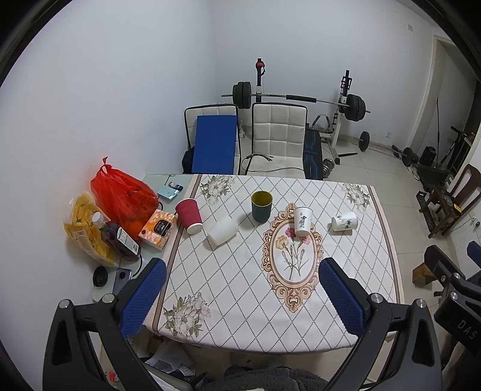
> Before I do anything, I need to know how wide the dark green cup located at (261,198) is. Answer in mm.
65
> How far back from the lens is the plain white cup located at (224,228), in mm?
599
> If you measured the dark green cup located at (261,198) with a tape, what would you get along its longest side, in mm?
118
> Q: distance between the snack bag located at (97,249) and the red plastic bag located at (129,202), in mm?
212
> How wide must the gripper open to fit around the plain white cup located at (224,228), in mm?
96
